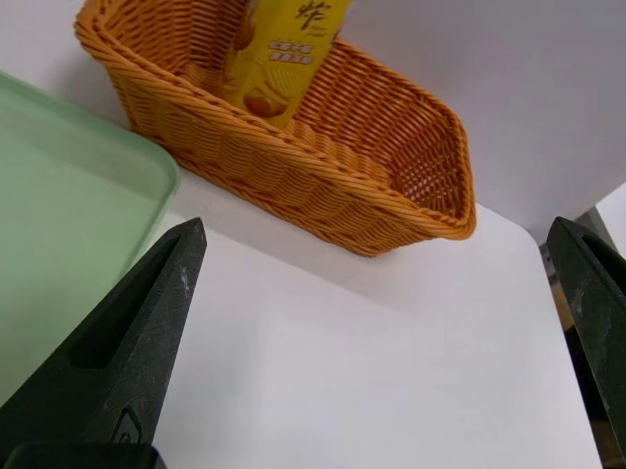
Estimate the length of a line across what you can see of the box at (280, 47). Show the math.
Actual size ≈ 5.9 cm
Opposite edges: (242, 29), (320, 66)
Size in pixels = √((320 − 242)² + (66 − 29)²) = 86 px
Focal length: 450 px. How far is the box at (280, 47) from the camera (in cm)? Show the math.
Distance from the camera = focal length × actual size ÷ size in pixels = 450 × 5.9 ÷ 86 = 30.9 cm
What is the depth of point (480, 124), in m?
0.469
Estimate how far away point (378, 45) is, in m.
0.421
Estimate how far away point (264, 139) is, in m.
0.272
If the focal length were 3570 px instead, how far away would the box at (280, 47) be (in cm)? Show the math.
Distance from the camera = focal length × actual size ÷ size in pixels = 3570 × 5.9 ÷ 86 = 244.9 cm
